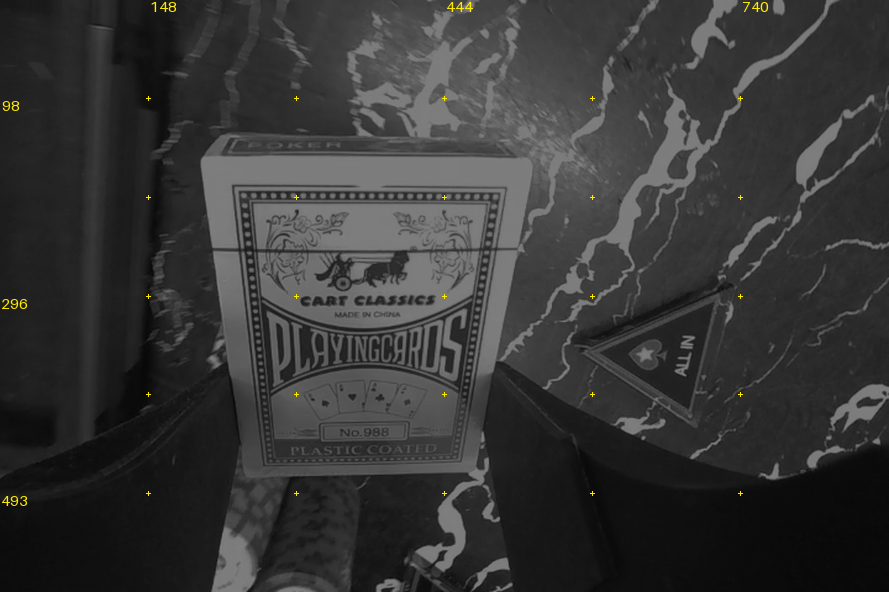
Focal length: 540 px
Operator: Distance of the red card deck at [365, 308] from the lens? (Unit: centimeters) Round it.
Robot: 12
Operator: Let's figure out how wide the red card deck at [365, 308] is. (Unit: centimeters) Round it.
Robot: 6
